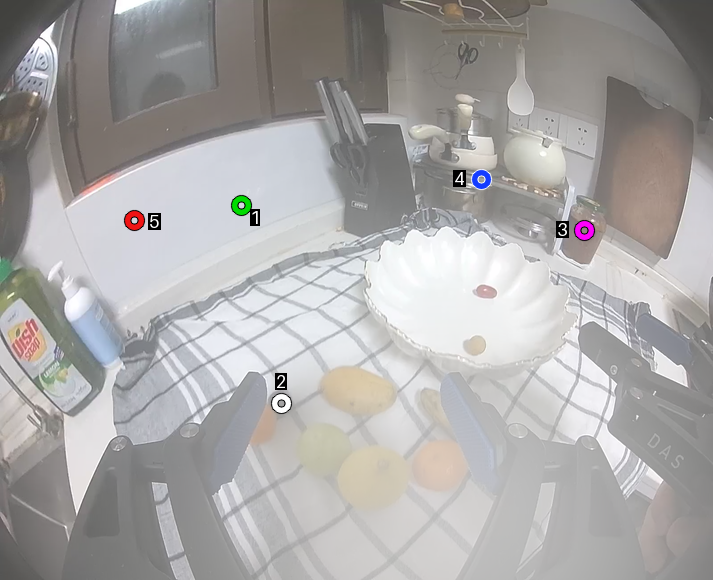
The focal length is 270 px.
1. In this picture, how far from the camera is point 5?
That's 31.0 cm.
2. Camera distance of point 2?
That's 25.7 cm.
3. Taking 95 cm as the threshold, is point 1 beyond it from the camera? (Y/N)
N
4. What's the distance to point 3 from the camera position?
42.6 cm or so.
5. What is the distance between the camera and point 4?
I'd estimate 52.4 cm.
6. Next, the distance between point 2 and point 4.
Somewhere around 58.7 cm.
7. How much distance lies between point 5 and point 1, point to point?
Close to 19.5 cm.
